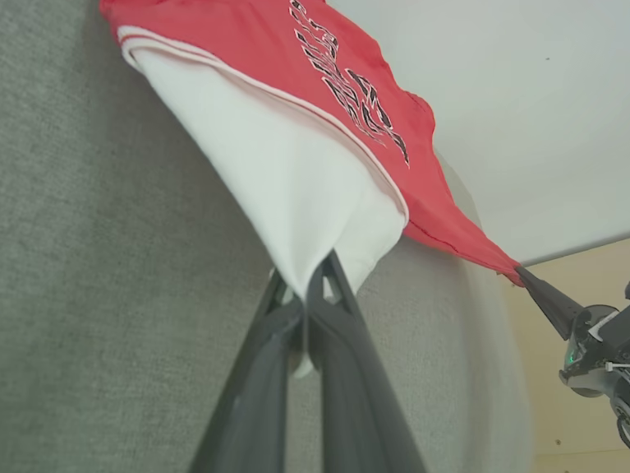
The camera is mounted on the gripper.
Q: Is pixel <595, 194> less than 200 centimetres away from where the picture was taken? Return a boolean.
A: True
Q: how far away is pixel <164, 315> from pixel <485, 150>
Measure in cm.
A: Approximately 85.0 centimetres
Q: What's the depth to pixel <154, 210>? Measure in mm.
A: Approximately 172 millimetres
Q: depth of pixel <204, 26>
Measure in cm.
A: Approximately 18.8 centimetres
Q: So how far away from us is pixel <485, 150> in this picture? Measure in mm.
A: Approximately 867 millimetres
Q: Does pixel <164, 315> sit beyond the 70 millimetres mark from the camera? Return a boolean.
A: True
